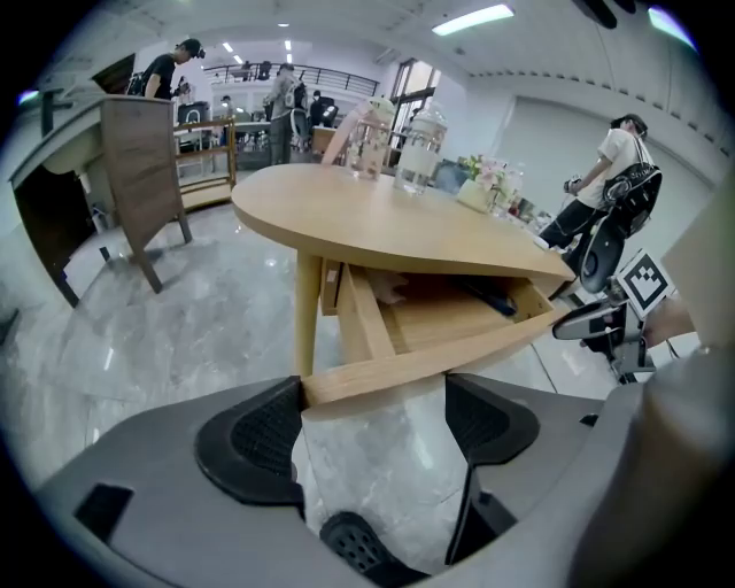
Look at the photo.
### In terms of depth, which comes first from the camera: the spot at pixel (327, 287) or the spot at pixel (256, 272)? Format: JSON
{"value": "spot at pixel (327, 287)"}

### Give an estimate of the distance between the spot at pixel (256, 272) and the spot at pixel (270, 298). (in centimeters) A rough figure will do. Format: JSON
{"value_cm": 18}

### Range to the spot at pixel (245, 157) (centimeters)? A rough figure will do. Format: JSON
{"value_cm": 210}

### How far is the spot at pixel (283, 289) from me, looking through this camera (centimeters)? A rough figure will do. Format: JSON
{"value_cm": 65}

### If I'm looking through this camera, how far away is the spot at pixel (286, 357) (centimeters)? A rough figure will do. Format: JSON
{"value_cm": 47}

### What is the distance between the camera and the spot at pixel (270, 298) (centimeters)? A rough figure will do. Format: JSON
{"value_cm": 61}

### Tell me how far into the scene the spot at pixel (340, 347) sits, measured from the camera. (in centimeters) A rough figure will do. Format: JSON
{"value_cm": 53}

